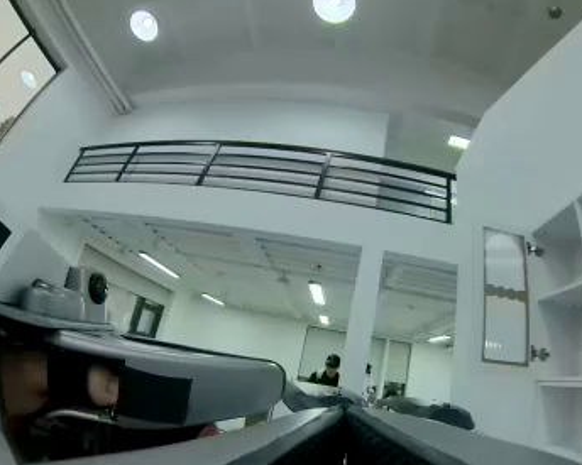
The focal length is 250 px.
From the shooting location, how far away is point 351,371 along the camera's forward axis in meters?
1.842

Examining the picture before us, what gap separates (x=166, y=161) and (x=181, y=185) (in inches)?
33.08

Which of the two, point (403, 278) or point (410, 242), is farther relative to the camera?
point (403, 278)

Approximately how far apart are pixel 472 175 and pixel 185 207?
3.054 m

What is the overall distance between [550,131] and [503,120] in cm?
76.1

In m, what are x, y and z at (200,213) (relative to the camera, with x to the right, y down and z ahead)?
(-0.987, -0.217, 2.856)

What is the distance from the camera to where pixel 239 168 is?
330.5cm

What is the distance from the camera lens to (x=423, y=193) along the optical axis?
2.717 m

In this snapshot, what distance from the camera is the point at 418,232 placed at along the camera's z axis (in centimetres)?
230.6

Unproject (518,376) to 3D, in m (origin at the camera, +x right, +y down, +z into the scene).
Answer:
(0.774, 0.474, 0.563)

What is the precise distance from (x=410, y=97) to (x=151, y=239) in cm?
444.6

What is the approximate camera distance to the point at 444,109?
10.491 ft

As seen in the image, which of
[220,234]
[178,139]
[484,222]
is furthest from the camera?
[178,139]

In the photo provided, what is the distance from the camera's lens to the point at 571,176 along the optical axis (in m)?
0.800

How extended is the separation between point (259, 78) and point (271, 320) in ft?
16.106

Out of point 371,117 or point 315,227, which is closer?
point 315,227

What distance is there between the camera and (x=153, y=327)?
6415 mm

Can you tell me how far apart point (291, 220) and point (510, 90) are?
2286mm

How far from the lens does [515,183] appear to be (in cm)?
133.1

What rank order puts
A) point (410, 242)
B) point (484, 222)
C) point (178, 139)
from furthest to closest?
point (178, 139) > point (410, 242) > point (484, 222)

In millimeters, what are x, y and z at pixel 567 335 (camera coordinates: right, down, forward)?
(1061, 355, 573)

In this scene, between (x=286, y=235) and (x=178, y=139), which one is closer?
(x=286, y=235)

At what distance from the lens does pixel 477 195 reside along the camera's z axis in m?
1.920
